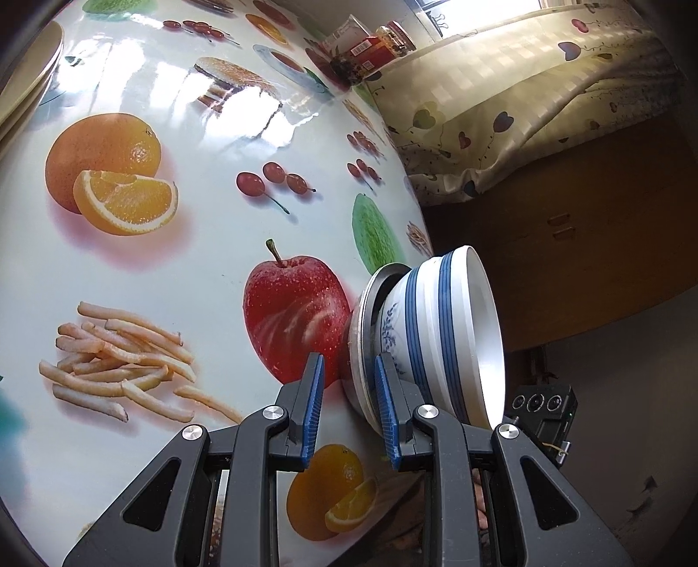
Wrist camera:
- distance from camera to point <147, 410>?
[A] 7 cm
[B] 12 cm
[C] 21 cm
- [A]
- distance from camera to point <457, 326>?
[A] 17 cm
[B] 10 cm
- [B]
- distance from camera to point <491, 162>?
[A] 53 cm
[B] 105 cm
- [A]
